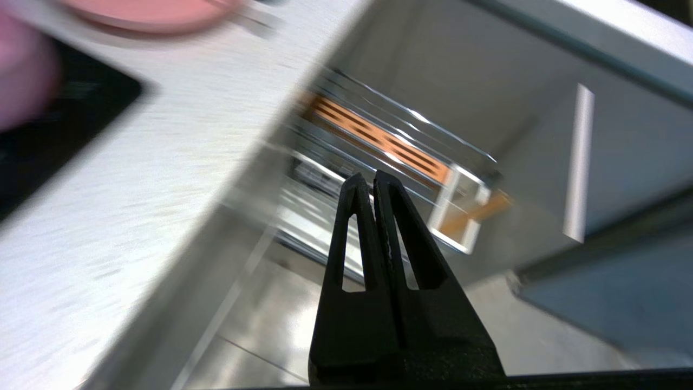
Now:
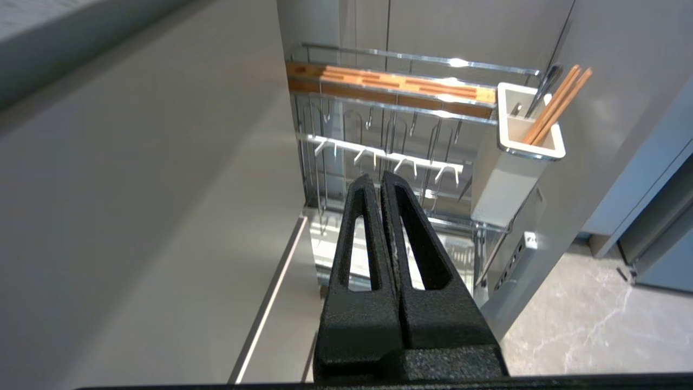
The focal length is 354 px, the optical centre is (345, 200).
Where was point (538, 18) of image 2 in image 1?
[514, 104]
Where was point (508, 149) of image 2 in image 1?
[431, 235]
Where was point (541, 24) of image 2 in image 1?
[515, 109]
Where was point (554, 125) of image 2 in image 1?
[476, 225]
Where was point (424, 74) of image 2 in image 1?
[413, 106]
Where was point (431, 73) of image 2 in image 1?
[418, 108]
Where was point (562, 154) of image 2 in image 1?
[464, 250]
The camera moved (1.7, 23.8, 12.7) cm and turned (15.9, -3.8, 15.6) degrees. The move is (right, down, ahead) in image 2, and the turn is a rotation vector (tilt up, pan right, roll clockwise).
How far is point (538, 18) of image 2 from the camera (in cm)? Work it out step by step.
In image 1: (514, 104)
Lens distortion: small
Without the rotation = (514, 104) rotated by (-15.9, 3.8, -15.6) degrees = (515, 158)
Parallax in y = 158 - 18 = 140 px
Pixels from centre = 158 - 200 = -42 px
Depth = (focal length · move down - pixels from centre · move ahead) / parallax = (354 · 23.8 - (-42) · 12.7) / 140 = (8425.2 - (-533.4)) / 140 = 8958.6 / 140 = 64.0 cm
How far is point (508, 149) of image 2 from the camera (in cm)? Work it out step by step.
In image 1: (431, 235)
Lens distortion: small
Without the rotation = (431, 235) rotated by (-15.9, 3.8, -15.6) degrees = (483, 310)
Parallax in y = 310 - 149 = 161 px
Pixels from centre = 310 - 200 = 110 px
Depth = (focal length · move down - pixels from centre · move ahead) / parallax = (354 · 23.8 - 110 · 12.7) / 161 = (8425.2 - 1397) / 161 = 7028.2 / 161 = 43.7 cm
